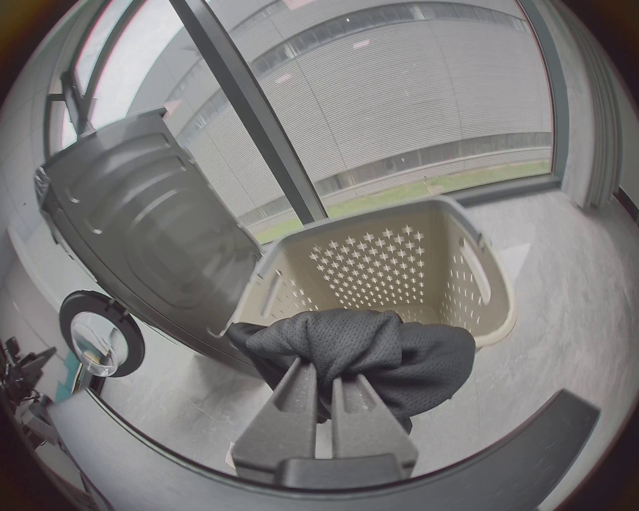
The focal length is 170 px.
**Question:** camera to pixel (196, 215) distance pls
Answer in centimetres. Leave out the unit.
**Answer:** 39.9

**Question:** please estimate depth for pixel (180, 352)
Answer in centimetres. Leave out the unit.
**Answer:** 79.0

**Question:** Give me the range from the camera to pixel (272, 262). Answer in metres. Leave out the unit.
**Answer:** 0.369

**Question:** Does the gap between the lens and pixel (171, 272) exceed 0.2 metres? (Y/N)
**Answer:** Y.

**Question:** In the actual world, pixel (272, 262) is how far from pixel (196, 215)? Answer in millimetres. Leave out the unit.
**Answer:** 263

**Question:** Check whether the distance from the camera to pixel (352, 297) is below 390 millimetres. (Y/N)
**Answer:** N.

